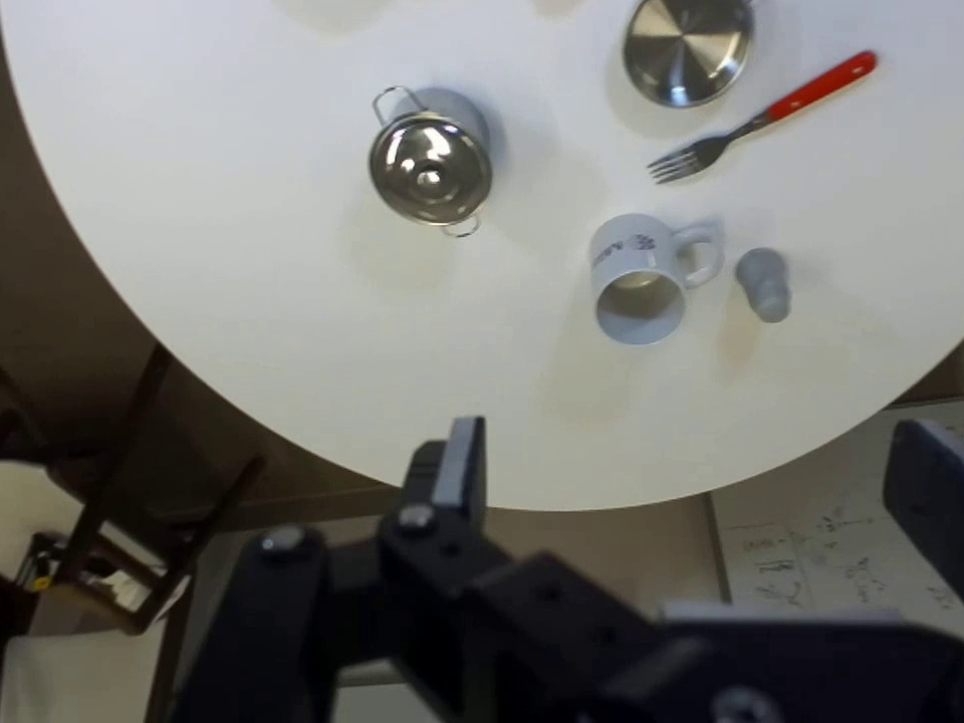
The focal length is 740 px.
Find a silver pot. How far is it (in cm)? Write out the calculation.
Pixel: (430, 159)
Opposite edges: (426, 224), (436, 89)
Size in the image = √((436 - 426)² + (224 - 89)²) = 135 px
Physical size ≈ 10.6 cm
Distance from the camera = focal length · physical size / size in the image = 740 · 10.6 / 135 = 58.1 cm
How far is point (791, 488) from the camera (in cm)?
150.2
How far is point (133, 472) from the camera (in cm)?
187.2
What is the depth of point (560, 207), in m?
0.657
